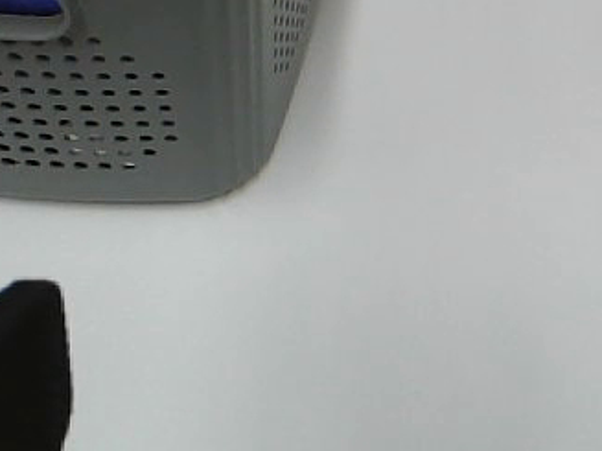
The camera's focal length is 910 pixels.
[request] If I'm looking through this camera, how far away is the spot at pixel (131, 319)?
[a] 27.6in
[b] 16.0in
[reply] b
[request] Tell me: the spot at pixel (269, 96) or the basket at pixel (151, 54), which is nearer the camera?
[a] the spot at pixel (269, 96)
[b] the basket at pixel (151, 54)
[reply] b
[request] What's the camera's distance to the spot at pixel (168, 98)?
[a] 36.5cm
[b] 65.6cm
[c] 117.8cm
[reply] a
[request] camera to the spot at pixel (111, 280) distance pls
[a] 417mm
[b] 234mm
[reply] a
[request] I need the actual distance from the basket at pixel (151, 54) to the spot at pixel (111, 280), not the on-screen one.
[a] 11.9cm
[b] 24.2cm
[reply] a
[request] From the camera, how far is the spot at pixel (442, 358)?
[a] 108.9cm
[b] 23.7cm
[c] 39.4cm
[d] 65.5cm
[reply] c
